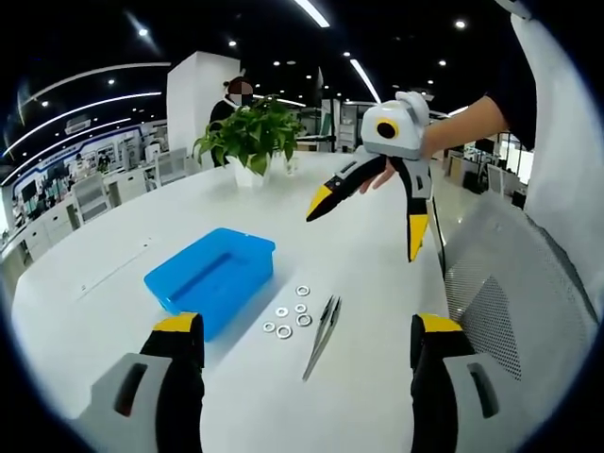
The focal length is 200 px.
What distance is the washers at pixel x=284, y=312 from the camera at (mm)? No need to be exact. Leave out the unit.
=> 233
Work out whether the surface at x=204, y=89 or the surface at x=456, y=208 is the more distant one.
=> surface at x=456, y=208
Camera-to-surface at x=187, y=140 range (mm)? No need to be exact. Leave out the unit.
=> 2663
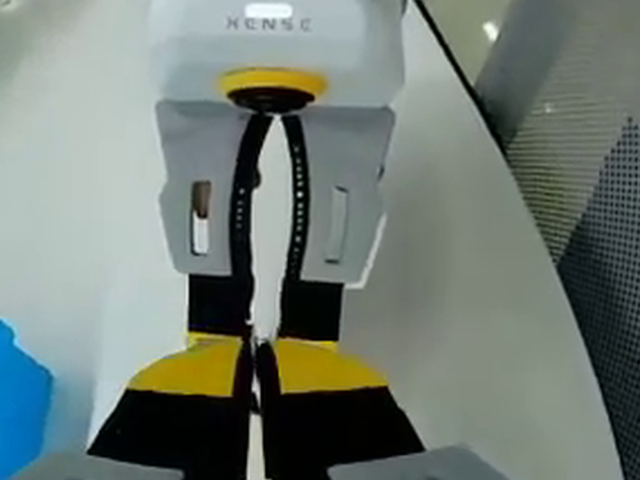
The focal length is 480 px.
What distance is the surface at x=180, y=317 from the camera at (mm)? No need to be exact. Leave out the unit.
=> 245
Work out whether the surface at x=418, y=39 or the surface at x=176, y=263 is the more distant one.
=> surface at x=418, y=39
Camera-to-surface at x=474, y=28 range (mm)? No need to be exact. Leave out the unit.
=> 1706
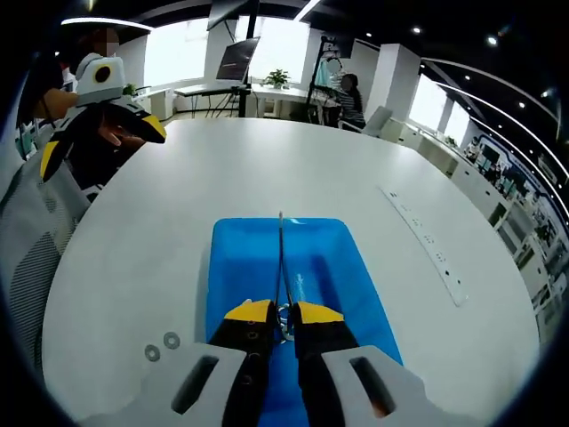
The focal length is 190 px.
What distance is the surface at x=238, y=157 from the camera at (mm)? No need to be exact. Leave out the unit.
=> 363
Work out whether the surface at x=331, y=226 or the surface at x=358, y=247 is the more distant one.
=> surface at x=358, y=247
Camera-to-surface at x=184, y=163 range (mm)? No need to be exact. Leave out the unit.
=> 323
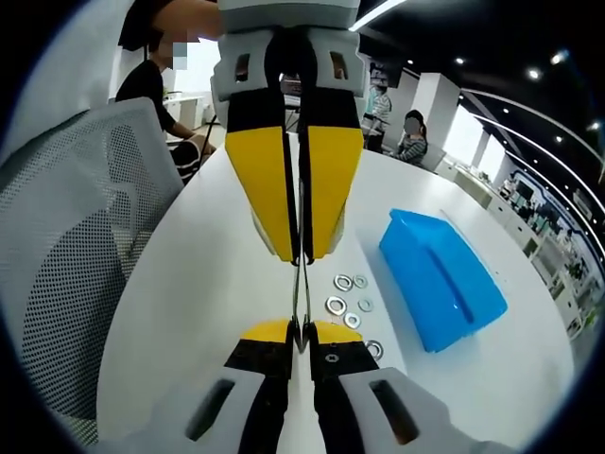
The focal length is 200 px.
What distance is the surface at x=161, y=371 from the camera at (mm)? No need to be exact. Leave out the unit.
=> 83
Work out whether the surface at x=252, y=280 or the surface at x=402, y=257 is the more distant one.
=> surface at x=402, y=257
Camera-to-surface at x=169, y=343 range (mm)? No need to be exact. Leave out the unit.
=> 101
